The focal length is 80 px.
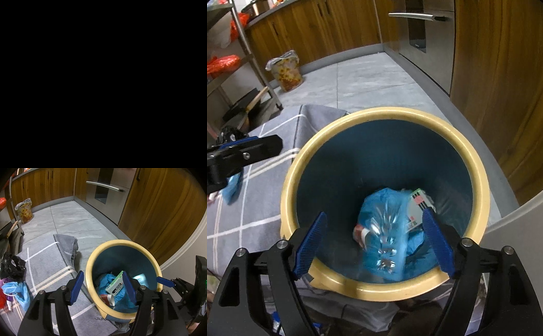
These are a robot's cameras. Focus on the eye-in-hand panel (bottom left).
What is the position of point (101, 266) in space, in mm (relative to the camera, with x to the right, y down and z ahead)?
(-4, 57, 328)

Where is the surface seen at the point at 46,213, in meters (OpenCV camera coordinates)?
(-0.770, -0.536, 0.795)

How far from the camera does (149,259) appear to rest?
0.875 feet

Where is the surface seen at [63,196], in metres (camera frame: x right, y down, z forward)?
(-0.643, -0.933, 0.964)

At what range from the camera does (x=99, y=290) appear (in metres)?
0.355

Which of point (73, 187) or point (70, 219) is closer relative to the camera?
point (70, 219)

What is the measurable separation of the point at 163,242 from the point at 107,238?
1.448 ft

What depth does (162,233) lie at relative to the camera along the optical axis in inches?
13.37

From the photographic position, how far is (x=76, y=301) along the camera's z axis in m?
0.168

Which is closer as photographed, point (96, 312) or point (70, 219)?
point (96, 312)

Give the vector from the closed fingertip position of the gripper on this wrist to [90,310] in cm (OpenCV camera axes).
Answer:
(-2.9, 11.0, 3.0)

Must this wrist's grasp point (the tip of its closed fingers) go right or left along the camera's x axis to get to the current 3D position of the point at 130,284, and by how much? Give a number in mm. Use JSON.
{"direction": "right", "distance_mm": 33}

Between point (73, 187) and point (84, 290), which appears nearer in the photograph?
point (84, 290)

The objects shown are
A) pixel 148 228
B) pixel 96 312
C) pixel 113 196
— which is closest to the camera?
pixel 96 312

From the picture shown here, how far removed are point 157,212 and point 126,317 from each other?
1.543ft

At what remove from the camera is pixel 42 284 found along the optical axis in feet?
0.562

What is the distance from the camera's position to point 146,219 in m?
0.385

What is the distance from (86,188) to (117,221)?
618 millimetres

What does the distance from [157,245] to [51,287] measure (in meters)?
0.541

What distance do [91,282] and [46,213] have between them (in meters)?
1.156

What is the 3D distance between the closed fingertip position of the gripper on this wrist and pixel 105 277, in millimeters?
246

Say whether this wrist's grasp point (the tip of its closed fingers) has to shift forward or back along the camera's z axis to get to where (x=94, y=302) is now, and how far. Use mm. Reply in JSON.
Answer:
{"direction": "forward", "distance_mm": 23}

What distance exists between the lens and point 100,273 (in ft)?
1.266

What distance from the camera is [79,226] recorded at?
0.703m

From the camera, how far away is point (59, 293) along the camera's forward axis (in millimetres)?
62

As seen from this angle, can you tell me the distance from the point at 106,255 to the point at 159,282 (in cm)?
19.9

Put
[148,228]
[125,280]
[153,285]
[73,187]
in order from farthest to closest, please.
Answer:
[73,187], [148,228], [153,285], [125,280]
